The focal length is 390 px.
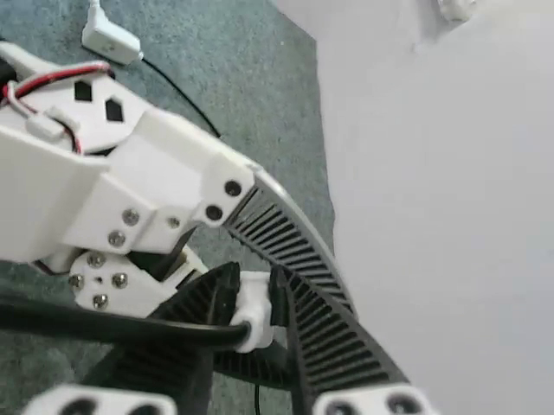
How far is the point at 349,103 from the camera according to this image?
2.200 ft

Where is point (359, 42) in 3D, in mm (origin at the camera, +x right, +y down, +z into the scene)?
(129, -288, 682)

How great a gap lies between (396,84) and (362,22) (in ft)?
0.501

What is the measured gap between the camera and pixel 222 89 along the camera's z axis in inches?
20.61

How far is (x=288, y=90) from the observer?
0.645m

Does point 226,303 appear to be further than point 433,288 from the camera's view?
No

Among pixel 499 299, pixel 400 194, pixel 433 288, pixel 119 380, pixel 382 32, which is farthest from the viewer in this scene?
pixel 382 32

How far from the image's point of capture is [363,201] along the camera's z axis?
1.993 feet

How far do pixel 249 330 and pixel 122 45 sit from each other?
14.78 inches

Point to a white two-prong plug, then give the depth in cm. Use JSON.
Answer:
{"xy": [253, 309], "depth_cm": 11.9}

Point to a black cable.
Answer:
(112, 325)

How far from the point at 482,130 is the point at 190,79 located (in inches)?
14.96

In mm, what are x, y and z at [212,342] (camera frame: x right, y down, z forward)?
(-18, 34, 98)

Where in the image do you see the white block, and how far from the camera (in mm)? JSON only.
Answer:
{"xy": [109, 36], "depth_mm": 379}

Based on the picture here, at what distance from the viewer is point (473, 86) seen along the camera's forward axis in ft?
1.750

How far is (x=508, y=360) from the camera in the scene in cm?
43.8

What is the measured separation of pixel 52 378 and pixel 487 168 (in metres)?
0.510

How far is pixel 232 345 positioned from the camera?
104mm

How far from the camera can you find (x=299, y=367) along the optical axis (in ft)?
0.294

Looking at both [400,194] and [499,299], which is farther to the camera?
[400,194]
